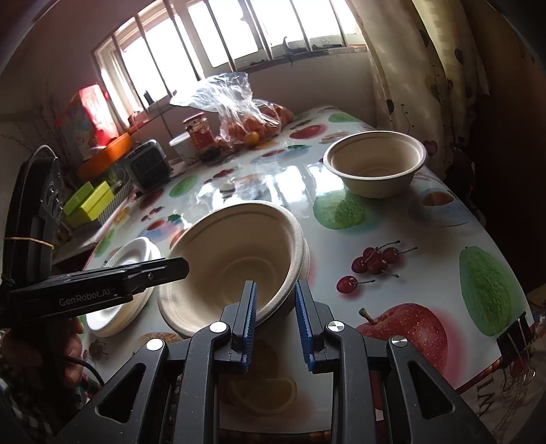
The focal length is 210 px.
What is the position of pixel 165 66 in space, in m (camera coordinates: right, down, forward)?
(-0.420, -0.655, 0.551)

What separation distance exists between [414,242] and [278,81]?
693 mm

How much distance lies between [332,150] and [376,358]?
0.254 metres

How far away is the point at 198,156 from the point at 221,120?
0.131m

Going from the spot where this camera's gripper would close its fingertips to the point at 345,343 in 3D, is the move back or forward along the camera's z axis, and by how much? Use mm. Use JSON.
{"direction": "back", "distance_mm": 62}

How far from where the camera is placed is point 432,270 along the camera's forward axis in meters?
0.144

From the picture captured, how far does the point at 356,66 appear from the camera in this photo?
1.742 ft

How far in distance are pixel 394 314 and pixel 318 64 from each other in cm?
77.2

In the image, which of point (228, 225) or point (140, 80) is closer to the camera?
point (228, 225)

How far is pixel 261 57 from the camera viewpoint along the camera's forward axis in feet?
1.896

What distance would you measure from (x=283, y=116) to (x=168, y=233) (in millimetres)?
446

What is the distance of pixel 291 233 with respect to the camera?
0.517 feet

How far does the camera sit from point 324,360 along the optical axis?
0.215 ft

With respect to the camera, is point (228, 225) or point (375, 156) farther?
point (375, 156)

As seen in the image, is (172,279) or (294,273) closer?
(294,273)

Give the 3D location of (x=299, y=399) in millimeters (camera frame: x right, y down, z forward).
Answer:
(19, 119, 114)

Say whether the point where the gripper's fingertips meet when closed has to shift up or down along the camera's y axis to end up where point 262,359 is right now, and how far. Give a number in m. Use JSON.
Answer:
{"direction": "down", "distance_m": 0.065}

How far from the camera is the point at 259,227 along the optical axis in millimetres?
195

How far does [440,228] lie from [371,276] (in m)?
0.097

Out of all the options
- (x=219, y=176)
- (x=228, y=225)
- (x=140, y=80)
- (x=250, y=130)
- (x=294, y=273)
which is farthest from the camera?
(x=140, y=80)

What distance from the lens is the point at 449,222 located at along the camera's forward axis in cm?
16.6

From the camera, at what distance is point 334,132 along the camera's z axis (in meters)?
0.410

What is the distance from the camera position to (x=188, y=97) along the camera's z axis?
1.620ft

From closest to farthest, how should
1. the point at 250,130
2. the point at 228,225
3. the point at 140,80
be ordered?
1. the point at 228,225
2. the point at 250,130
3. the point at 140,80

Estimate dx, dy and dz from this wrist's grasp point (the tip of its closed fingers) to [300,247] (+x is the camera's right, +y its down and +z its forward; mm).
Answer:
(18, -27, 11)

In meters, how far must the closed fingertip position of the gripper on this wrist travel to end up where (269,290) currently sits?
0.053

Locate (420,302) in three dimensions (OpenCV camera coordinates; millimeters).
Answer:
(120, 57, 132)
